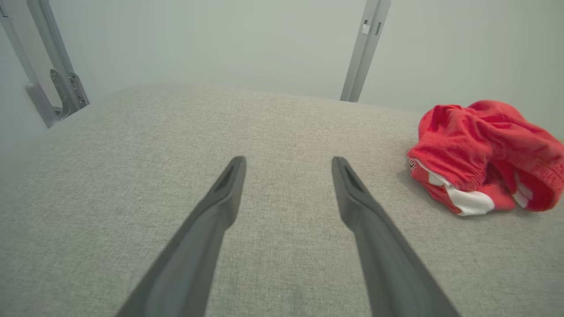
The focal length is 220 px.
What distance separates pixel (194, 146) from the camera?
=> About 26.7 cm.
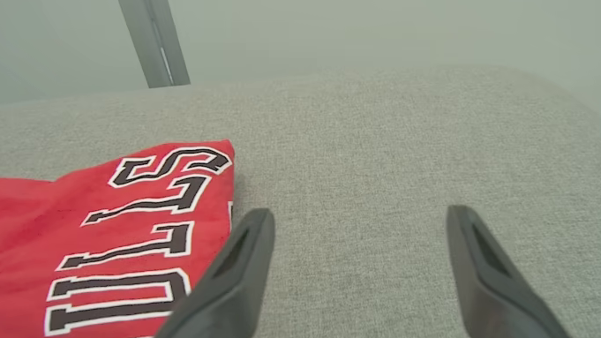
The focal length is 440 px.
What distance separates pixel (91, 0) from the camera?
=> About 73.2 cm.
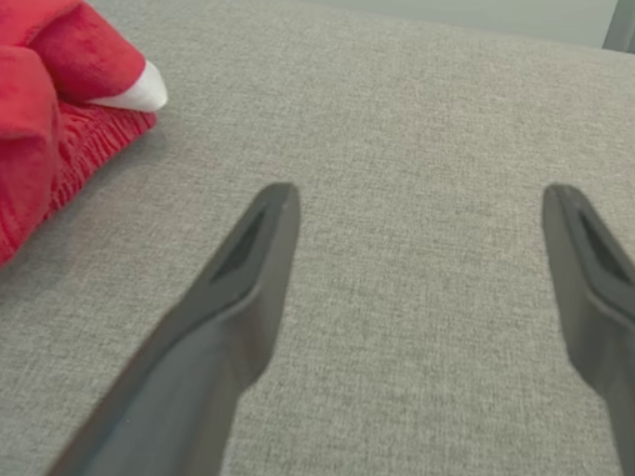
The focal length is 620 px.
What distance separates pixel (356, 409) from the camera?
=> About 18.6 cm.
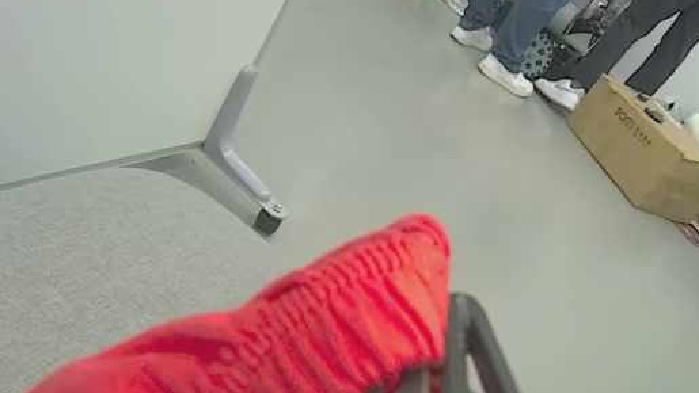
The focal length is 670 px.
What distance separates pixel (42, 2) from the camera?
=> About 78.7 cm.
